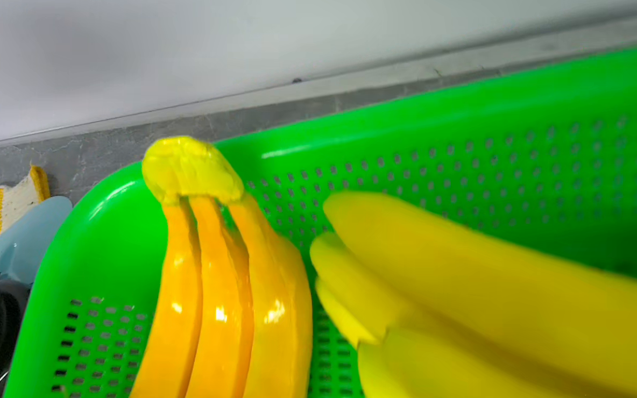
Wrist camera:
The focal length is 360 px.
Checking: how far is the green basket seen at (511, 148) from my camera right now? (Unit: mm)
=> ~172 mm
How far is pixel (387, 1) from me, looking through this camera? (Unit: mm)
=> ~274 mm
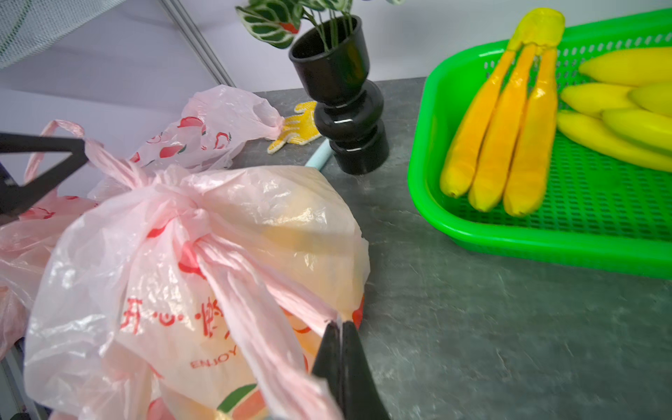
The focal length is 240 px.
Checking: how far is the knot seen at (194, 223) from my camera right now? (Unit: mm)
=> ~128 mm
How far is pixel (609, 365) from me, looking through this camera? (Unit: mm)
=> ~187 mm
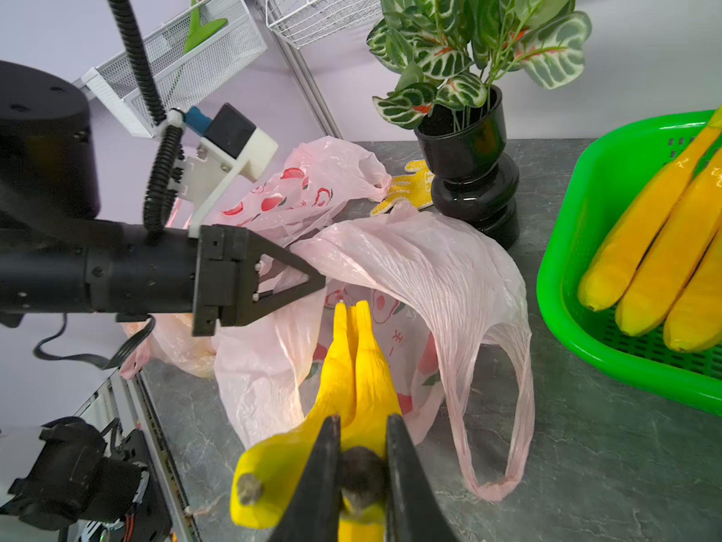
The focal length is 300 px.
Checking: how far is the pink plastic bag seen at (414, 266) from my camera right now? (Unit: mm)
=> ~227 mm
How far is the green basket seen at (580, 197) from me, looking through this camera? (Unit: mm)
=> ~291 mm
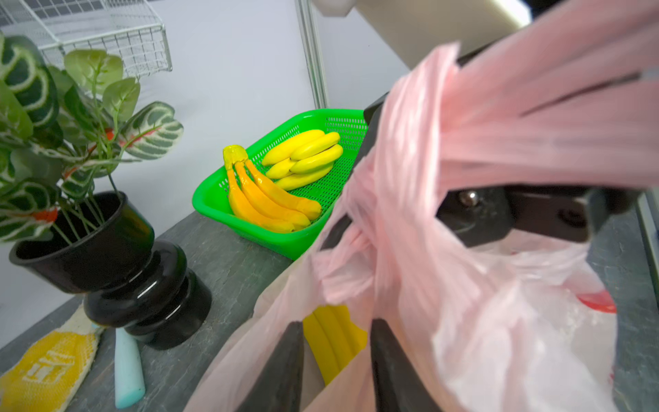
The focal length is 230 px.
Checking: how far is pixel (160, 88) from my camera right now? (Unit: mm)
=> ~448 mm
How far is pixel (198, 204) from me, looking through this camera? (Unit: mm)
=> ~362 mm
